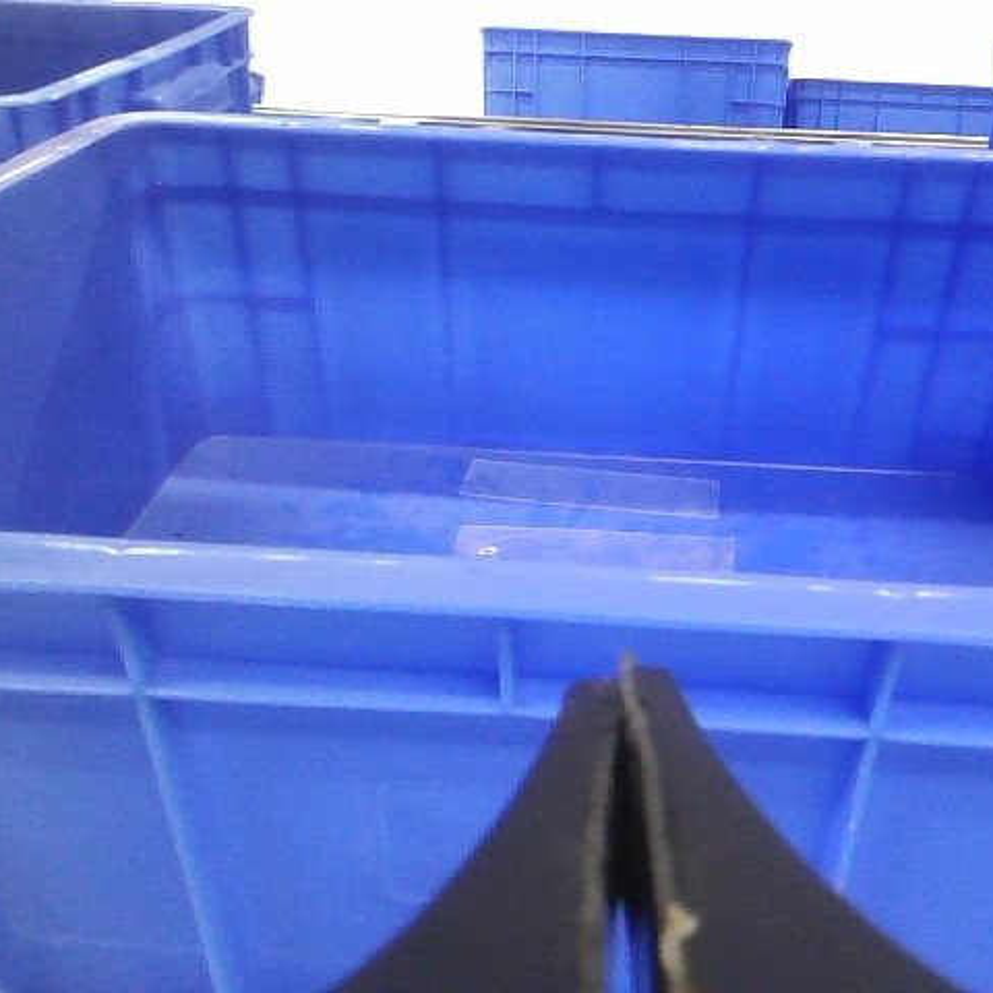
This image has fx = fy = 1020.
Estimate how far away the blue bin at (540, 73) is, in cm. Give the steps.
True span: about 41.6 cm
Opposite edges: (485, 71), (785, 84)
Apparent span = sqrt((785 - 485)^2 + (84 - 71)^2) = 300 px
Distance from the camera = focal length * true span / apparent span = 1020 * 41.6 / 300 = 141.4 cm
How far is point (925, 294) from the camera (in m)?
0.468
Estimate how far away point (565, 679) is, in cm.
19.1
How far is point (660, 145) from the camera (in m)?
0.439
